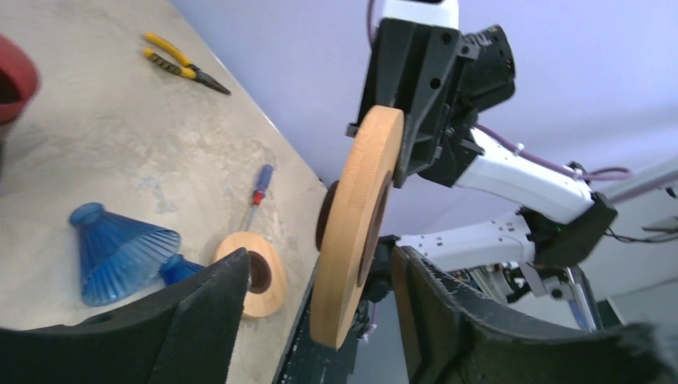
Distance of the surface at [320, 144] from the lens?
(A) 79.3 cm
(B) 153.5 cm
(A) 79.3 cm
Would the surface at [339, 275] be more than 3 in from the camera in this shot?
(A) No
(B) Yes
(B) Yes
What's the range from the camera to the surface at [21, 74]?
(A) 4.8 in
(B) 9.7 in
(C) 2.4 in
(B) 9.7 in
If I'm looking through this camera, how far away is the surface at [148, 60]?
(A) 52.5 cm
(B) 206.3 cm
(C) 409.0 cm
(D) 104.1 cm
(A) 52.5 cm
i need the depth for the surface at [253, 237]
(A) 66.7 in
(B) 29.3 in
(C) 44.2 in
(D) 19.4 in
(D) 19.4 in
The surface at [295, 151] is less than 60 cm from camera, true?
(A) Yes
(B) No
(B) No
